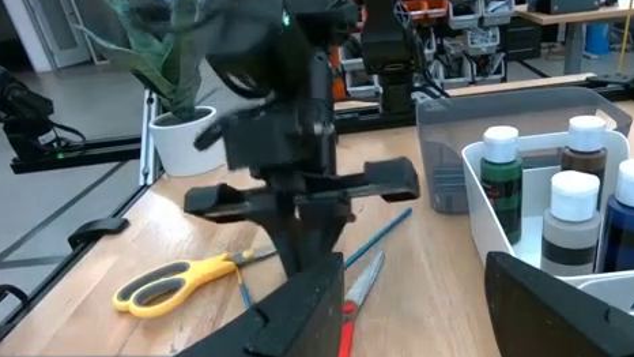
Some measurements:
Is the yellow scissors at column 148, row 297 inside 5.9in of the manipulator's finger tips? (Y/N)
N
